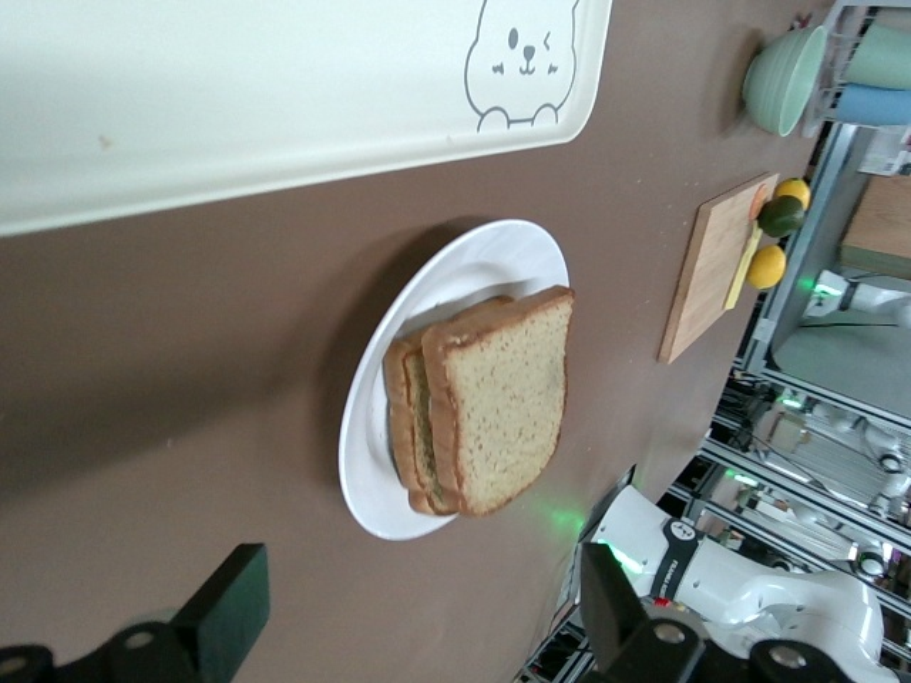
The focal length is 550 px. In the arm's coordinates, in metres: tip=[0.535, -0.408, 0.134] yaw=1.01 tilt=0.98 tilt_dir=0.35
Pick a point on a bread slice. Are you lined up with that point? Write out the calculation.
Bread slice: at (494, 363)
Spot straight below the gripper: (190, 372)
Gap right in the image ≈ 0.144 m
Gap up in the image ≈ -0.053 m
Image right, in the arm's axes = (cos(yaw), sin(yaw)) = (cos(1.01), sin(1.01)) = (0.532, 0.847)
Image up, in the arm's axes = (-sin(yaw), cos(yaw)) = (-0.847, 0.532)
Move = gap right · image right + gap up · image up = 0.144 · (0.532, 0.847) + (-0.053) · (-0.847, 0.532) = (0.121, 0.094) m
Goal = tip + move = (0.535, -0.408) + (0.121, 0.094) = (0.656, -0.314) m
Distance to move = √(0.121² + 0.094²) = 0.153 m
Lined up (within 0.02 m)? 0.153 ≥ 0.02, so no
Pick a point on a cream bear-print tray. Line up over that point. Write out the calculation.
Cream bear-print tray: at (140, 107)
Spot straight below the gripper: (190, 372)
Gap right in the image ≈ 0.015 m (measured parallel to the ground, though from here the point appears left of the landing spot)
Gap up in the image ≈ 0.105 m
Image right, in the arm's axes = (cos(yaw), sin(yaw)) = (cos(1.01), sin(1.01)) = (0.532, 0.847)
Image up, in the arm's axes = (-sin(yaw), cos(yaw)) = (-0.847, 0.532)
Move = gap right · image right + gap up · image up = 0.015 · (0.532, 0.847) + 0.105 · (-0.847, 0.532) = (-0.081, 0.069) m
Goal = tip + move = (0.535, -0.408) + (-0.081, 0.069) = (0.454, -0.339) m
Distance to move = √((-0.081)² + 0.069²) = 0.106 m
Lined up to begin with (within 0.02 m)? 0.106 ≥ 0.02, so no
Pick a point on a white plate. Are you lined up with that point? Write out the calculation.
White plate: at (507, 256)
Spot straight below the gripper: (190, 372)
Gap right in the image ≈ 0.202 m
Gap up in the image ≈ -0.017 m (measured parallel to the ground, though from here the point appears above the landing spot)
Image right, in the arm's axes = (cos(yaw), sin(yaw)) = (cos(1.01), sin(1.01)) = (0.532, 0.847)
Image up, in the arm's axes = (-sin(yaw), cos(yaw)) = (-0.847, 0.532)
Move = gap right · image right + gap up · image up = 0.202 · (0.532, 0.847) + (-0.017) · (-0.847, 0.532) = (0.122, 0.162) m
Goal = tip + move = (0.535, -0.408) + (0.122, 0.162) = (0.657, -0.246) m
Distance to move = √(0.122² + 0.162²) = 0.203 m
Lined up (within 0.02 m)? 0.203 ≥ 0.02, so no
